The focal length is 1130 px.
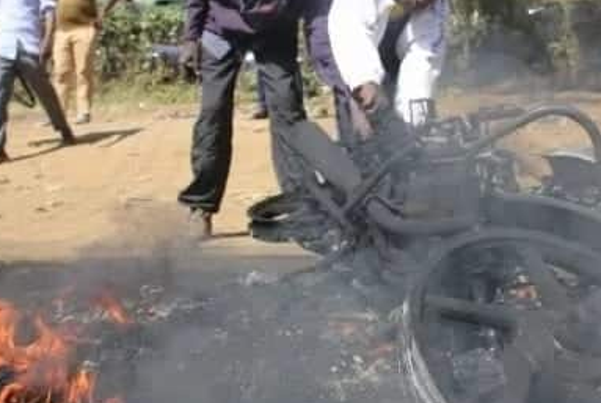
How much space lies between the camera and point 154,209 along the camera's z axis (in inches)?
321

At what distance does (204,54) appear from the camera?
20.9 ft

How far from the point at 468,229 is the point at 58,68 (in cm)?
877

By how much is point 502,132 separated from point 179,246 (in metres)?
3.30

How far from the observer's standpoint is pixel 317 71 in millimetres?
6305

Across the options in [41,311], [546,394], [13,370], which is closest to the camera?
[546,394]

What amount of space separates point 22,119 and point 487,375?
10575 millimetres

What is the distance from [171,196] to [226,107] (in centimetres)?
245

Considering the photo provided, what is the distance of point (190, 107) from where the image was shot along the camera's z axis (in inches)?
565

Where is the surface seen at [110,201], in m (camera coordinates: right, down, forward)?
(-1.44, 0.00, 8.65)

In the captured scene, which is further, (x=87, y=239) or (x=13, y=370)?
(x=87, y=239)

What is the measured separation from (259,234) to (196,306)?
0.42 m

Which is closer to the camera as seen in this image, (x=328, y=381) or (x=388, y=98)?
(x=328, y=381)

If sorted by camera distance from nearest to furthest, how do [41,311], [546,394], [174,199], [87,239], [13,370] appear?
[546,394]
[13,370]
[41,311]
[87,239]
[174,199]

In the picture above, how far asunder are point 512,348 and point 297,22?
10.9ft

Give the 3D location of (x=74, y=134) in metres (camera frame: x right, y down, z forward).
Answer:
(-2.35, -0.71, 11.90)

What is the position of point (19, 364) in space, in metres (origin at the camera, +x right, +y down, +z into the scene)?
(-0.98, 0.57, 4.04)

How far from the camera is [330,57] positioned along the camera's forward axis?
6.25 meters

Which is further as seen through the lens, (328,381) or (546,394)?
(328,381)

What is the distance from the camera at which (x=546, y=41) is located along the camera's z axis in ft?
47.1

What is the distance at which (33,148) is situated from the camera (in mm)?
11232

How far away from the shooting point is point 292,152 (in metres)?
4.91

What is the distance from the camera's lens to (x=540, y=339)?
3.34 metres
